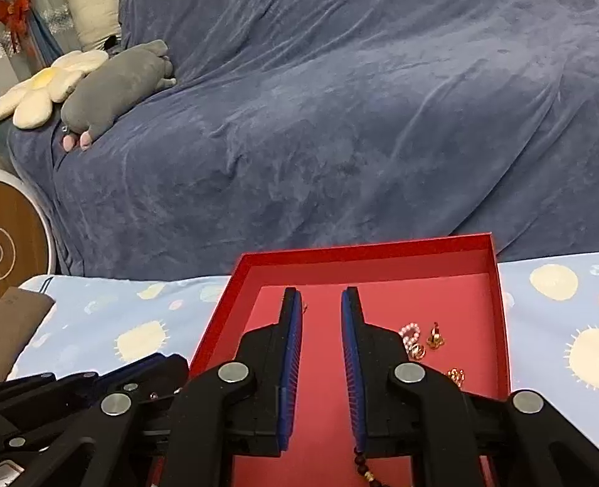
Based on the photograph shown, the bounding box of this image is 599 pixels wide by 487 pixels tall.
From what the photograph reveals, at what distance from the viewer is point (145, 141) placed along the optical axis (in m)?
0.907

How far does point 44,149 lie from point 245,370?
4.274 feet

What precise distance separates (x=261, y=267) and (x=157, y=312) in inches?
5.61

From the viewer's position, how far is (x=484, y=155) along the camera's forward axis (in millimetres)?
646

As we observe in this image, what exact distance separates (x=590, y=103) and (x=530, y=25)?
30.3 cm

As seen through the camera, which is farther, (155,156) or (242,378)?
(155,156)

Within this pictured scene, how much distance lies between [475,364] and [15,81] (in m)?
1.815

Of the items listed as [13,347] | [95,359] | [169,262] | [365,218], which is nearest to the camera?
[95,359]

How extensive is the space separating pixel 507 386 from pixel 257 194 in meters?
0.704

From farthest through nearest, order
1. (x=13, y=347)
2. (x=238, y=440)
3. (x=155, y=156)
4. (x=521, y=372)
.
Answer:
1. (x=155, y=156)
2. (x=13, y=347)
3. (x=521, y=372)
4. (x=238, y=440)

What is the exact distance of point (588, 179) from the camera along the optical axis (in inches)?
23.13

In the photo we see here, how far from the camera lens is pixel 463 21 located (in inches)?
31.22

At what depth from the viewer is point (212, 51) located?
113.8 centimetres

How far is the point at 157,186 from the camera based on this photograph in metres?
0.916

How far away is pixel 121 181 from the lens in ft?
3.104

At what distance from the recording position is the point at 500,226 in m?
0.693

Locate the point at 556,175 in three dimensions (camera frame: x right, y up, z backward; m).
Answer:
(0.490, 0.117, -0.613)

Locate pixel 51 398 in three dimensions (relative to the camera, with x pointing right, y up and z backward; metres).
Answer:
(-0.118, -0.078, -0.146)

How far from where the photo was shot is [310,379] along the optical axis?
1.024 ft

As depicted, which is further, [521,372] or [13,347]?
[13,347]

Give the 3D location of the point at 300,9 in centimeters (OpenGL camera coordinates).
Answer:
(-0.5, 65.6, -94.8)

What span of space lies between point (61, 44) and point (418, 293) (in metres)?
1.918

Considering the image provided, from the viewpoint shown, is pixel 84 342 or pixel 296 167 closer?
pixel 84 342
